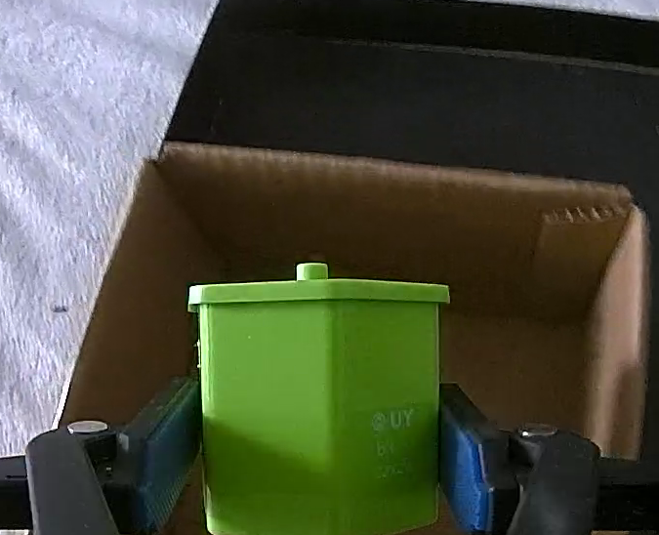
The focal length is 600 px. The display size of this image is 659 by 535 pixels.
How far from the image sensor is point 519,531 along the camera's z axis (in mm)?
72

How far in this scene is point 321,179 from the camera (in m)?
0.18

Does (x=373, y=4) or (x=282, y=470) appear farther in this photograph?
(x=373, y=4)

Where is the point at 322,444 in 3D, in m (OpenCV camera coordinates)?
(-0.001, 0.033, 0.112)

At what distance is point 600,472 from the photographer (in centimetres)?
8.9

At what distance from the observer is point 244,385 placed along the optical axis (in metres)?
0.12

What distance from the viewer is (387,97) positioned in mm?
266

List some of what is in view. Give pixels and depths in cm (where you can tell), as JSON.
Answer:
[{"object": "open cardboard box", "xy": [392, 203]}, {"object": "lidded green plastic container", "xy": [319, 398], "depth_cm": 11.2}]

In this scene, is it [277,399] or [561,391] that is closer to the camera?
[277,399]

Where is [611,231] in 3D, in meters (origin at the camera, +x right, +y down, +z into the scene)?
(0.084, -0.010, 0.169)

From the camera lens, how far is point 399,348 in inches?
4.67

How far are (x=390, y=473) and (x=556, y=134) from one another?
0.19 metres

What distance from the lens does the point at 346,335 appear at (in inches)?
4.41

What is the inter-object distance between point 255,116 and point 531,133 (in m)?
0.12

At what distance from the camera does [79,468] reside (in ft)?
0.28

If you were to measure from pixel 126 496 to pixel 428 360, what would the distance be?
6.4cm

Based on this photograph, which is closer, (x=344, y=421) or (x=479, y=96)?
(x=344, y=421)

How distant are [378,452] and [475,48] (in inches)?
8.52
